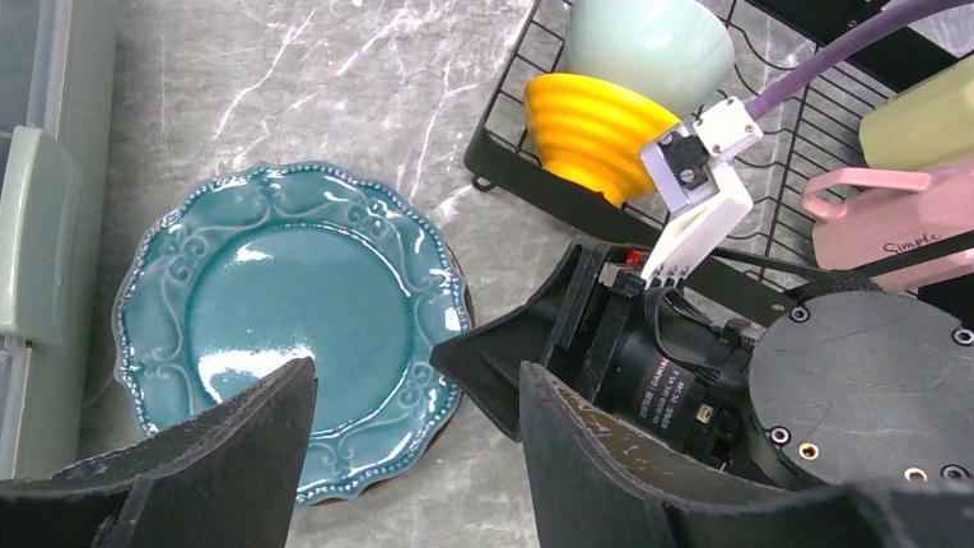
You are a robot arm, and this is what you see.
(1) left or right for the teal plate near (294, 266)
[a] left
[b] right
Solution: a
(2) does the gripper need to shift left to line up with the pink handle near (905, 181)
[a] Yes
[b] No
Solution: b
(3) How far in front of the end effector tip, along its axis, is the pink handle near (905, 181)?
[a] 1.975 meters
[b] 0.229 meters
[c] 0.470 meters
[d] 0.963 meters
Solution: b
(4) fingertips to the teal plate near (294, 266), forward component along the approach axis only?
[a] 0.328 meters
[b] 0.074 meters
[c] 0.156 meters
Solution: c
